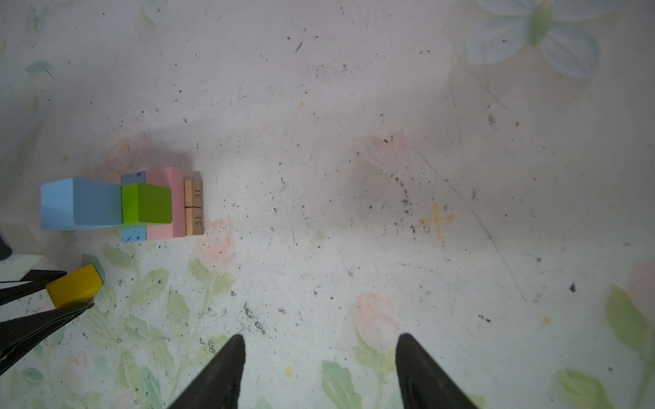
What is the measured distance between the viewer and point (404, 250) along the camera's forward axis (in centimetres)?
18.4

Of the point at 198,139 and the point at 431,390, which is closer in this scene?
the point at 431,390

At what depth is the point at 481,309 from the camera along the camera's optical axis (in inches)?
6.70

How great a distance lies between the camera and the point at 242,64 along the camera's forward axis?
225mm

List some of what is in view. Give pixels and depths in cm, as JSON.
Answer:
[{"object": "tower", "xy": [146, 203], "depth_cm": 17.9}, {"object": "light blue cube", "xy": [79, 203], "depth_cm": 15.1}]

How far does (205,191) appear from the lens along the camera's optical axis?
22.9 centimetres

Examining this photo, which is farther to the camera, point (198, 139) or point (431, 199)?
point (198, 139)

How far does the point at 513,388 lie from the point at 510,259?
8.5cm

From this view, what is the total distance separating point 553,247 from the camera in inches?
6.37

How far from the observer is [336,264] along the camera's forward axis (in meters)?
0.196

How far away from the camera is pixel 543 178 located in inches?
6.50

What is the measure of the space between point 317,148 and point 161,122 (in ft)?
0.579

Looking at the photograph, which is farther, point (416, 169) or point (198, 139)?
point (198, 139)

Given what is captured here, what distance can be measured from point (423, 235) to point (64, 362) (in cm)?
41.1

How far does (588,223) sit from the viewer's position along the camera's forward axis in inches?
6.22

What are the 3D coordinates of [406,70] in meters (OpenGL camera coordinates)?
(0.071, 0.113, -0.190)

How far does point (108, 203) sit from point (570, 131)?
0.335 m

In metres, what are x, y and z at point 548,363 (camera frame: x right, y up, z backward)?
(0.159, -0.096, -0.160)
